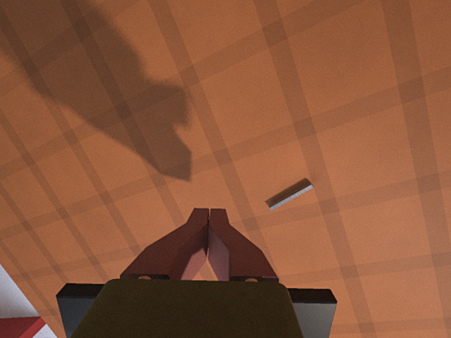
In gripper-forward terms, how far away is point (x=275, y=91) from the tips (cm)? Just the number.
2.3
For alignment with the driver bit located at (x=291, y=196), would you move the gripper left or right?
right
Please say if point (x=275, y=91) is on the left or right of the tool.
right
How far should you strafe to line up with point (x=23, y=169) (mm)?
174 left
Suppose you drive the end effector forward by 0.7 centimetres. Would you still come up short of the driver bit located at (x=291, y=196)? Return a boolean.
True
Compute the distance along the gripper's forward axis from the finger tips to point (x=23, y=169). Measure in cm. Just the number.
7.4
